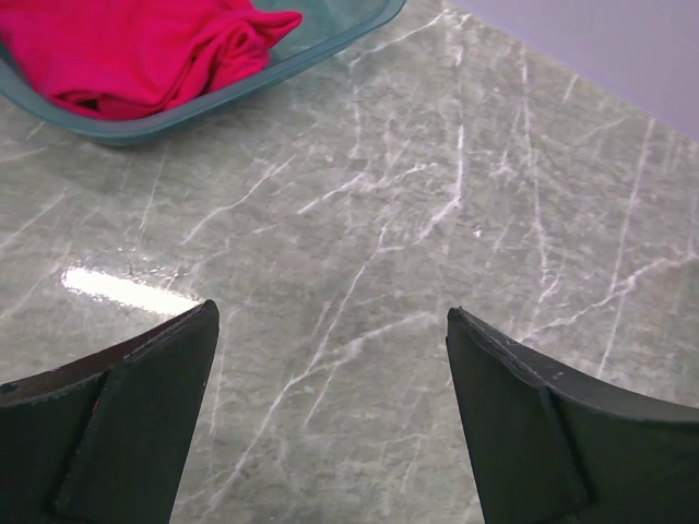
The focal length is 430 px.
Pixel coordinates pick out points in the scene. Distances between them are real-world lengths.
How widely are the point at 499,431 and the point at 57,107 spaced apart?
31.6 cm

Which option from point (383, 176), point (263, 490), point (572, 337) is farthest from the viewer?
point (572, 337)

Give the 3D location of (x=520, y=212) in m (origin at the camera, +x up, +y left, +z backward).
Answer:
(0.060, -0.197, -0.487)

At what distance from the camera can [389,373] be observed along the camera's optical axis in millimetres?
386

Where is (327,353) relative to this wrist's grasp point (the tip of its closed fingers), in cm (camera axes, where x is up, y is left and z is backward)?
(-5.9, 1.2, -22.1)

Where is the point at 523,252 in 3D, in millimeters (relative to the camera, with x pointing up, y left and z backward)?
(13, -196, -475)

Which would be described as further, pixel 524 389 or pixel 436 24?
pixel 436 24

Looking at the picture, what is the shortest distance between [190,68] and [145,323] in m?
0.192

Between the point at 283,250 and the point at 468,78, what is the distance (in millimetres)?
317

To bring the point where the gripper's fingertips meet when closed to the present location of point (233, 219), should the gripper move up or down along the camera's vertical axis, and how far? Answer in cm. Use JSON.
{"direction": "up", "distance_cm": 5.6}

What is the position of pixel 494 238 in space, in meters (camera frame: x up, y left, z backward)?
(0.029, -0.159, -0.464)

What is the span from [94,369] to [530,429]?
0.291 ft

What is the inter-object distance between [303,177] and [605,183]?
408mm

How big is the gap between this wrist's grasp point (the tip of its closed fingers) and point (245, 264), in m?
0.228

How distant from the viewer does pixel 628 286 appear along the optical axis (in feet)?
1.720

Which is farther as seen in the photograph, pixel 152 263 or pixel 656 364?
pixel 656 364

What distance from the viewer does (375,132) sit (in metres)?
0.440

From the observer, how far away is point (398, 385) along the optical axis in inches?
15.21

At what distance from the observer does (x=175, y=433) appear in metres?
0.115

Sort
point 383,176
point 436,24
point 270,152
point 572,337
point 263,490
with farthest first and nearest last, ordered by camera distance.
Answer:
point 436,24
point 572,337
point 383,176
point 270,152
point 263,490

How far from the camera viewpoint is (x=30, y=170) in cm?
32.0

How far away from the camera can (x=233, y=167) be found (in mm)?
377

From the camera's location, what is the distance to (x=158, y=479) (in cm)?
10.6

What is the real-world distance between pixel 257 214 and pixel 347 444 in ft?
0.695

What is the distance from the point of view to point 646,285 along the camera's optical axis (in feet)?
1.759

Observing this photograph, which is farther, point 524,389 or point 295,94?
point 295,94

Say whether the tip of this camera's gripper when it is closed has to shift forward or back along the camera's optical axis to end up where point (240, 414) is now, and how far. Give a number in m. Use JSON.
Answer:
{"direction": "forward", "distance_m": 0.185}
